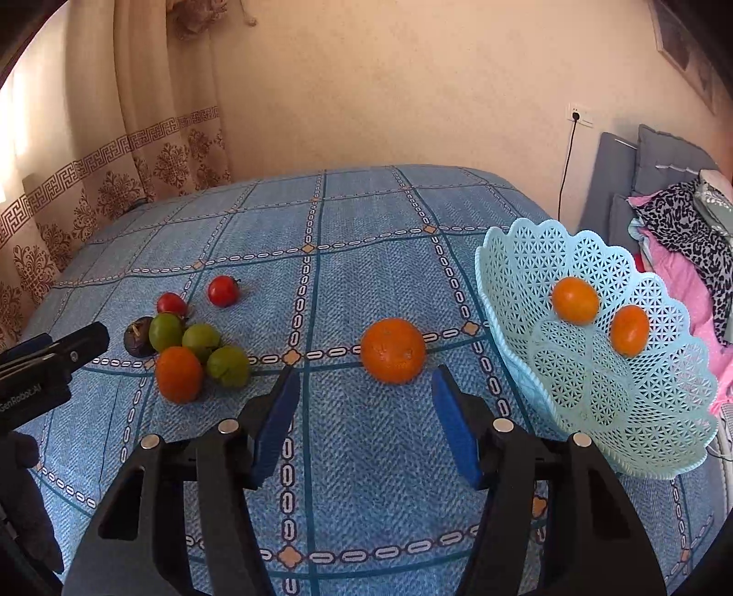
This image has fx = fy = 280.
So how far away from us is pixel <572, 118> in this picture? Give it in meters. 0.789m.
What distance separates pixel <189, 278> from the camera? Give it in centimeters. 25.4cm.
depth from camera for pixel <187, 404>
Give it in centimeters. 15.5cm.
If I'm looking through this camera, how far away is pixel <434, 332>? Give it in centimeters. 19.2cm.
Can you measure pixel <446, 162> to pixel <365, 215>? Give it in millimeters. 895mm.
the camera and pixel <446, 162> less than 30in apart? No.
